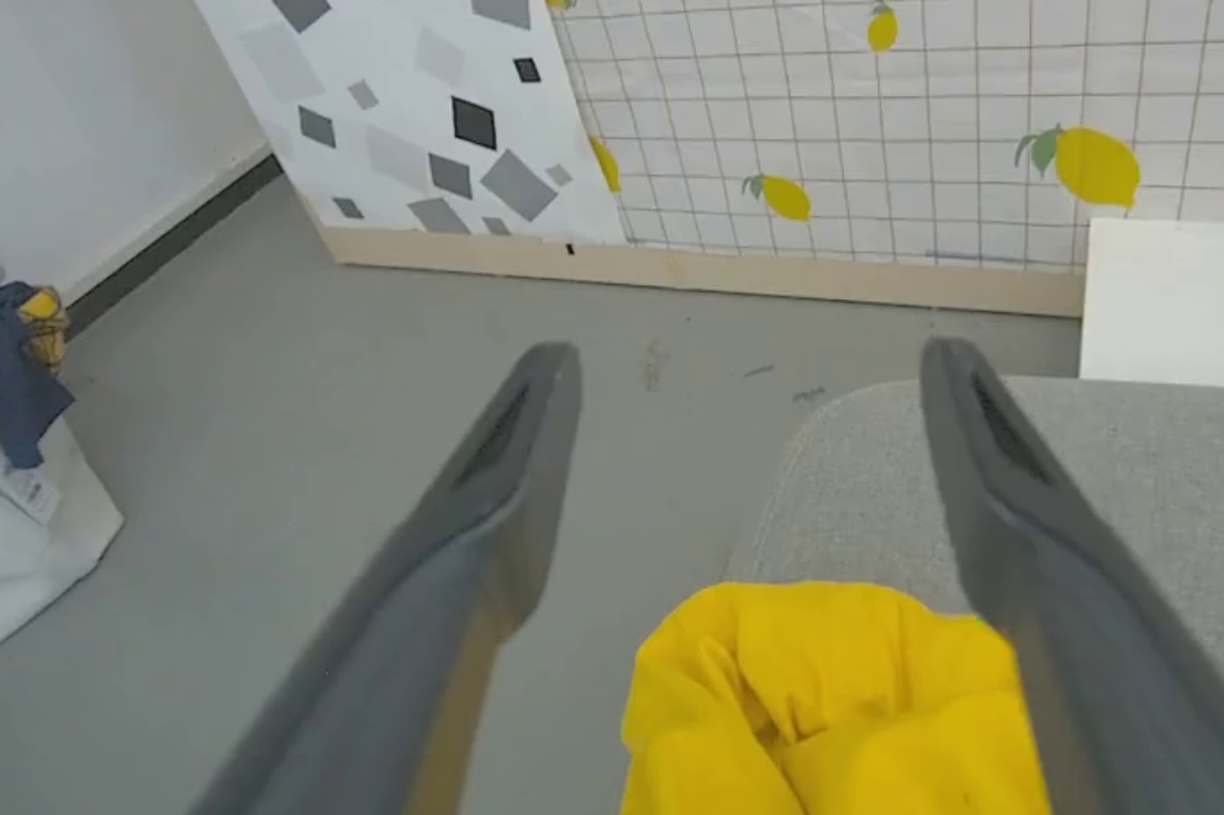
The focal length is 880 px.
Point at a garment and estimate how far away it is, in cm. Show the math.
Pixel: (25, 396)
Edge pixels: (7, 283), (37, 467)
Apparent size = √((37 − 7)² + (467 − 283)²) = 186 px
Physical size ≈ 19.7 cm
Distance = focal length × physical size / apparent size = 880 × 19.7 / 186 = 93.2 cm
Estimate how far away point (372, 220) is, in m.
1.298
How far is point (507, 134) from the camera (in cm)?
109.7
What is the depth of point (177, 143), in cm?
153.6
